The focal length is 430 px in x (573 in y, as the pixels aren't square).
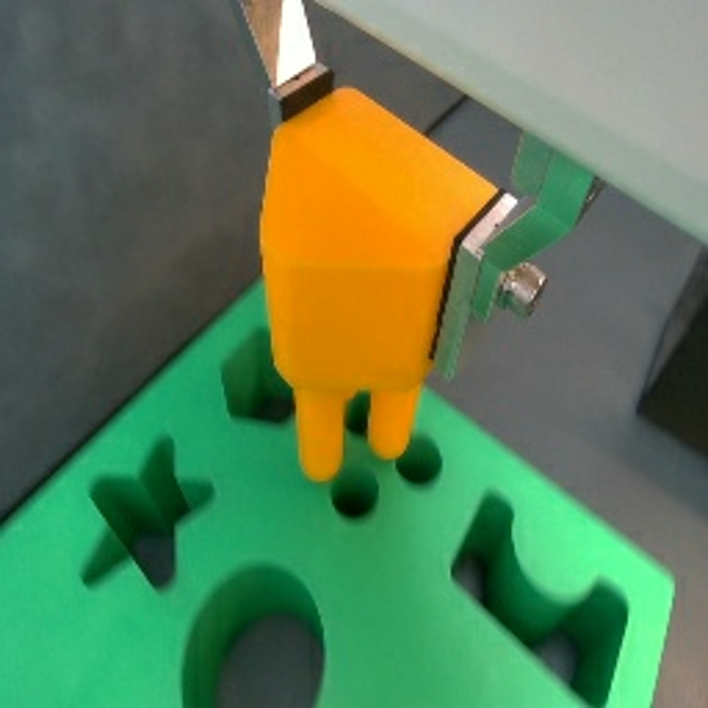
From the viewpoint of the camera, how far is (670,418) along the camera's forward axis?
261 mm

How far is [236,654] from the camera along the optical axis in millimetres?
204

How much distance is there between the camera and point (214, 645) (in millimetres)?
188

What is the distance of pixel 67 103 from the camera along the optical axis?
0.848ft

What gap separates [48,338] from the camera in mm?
249

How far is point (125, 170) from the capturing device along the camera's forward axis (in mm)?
276

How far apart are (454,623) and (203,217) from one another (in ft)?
0.82

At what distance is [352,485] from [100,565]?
113 millimetres

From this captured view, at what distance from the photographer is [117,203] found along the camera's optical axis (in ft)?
0.89

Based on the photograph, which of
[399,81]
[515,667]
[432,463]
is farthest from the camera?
[399,81]

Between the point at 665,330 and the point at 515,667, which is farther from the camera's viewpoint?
the point at 665,330

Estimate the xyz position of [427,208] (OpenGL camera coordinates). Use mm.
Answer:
(22, 30, -115)

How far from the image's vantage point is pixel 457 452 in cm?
20.4

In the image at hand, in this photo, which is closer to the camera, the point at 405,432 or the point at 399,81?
the point at 405,432

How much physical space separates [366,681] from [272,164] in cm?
13.7

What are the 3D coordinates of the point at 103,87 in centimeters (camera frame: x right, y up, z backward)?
(-15.2, 12.8, -27.0)

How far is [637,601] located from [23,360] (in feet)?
1.03

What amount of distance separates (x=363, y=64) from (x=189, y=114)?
168 millimetres

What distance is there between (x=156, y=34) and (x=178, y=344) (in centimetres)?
15.7

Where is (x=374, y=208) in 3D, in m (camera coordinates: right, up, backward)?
(0.008, 0.030, -0.115)

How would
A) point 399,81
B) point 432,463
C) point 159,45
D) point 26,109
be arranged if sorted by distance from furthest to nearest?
point 399,81, point 159,45, point 26,109, point 432,463

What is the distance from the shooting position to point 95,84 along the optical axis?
267 millimetres

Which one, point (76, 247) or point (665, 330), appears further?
point (665, 330)
